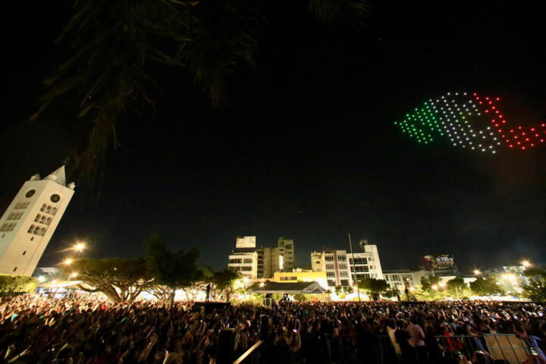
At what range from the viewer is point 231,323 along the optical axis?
11.1 metres

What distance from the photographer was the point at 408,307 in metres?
21.8

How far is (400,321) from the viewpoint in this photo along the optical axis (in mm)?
9484

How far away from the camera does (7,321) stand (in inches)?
279

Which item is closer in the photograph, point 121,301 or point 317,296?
point 121,301

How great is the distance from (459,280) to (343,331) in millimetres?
64117

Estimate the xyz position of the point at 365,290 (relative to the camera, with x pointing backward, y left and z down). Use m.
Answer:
(-56.25, -22.65, 26.34)

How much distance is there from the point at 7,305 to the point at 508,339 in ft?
81.3

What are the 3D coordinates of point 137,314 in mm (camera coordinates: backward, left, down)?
(-13172, 7727, 7554)

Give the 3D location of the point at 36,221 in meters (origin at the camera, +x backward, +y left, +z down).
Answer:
(-55.56, 57.06, 9.40)

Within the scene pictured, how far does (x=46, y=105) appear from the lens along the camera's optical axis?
78 cm

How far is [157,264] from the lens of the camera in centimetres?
2389

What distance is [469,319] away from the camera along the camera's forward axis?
11.8 m

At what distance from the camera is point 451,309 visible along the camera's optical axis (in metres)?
19.1

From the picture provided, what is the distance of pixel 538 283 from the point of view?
28.7 metres

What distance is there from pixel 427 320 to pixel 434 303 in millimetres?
21598

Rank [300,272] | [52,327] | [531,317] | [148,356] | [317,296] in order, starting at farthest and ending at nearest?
[300,272], [317,296], [531,317], [52,327], [148,356]

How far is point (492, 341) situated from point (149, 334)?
438 inches

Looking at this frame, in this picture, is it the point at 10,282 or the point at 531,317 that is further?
the point at 10,282

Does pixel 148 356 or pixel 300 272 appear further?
pixel 300 272

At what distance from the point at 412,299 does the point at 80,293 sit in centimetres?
6801

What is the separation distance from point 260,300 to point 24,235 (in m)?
56.2

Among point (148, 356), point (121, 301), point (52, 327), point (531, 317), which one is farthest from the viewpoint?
point (121, 301)
